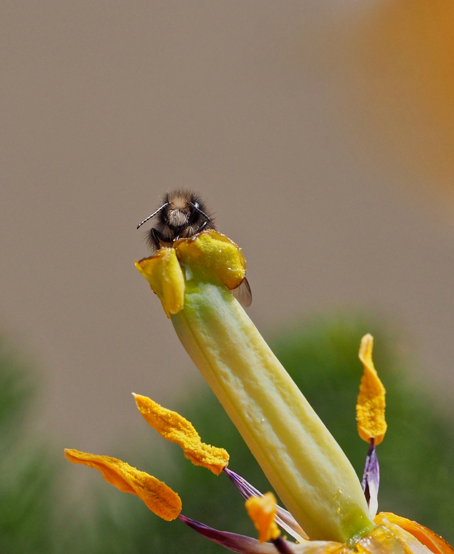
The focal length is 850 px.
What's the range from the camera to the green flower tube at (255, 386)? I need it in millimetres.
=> It's about 68 millimetres away.
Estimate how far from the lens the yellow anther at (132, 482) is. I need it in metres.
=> Roughly 0.070 metres from the viewpoint.
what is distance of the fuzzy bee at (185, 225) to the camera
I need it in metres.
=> Approximately 0.076 metres.
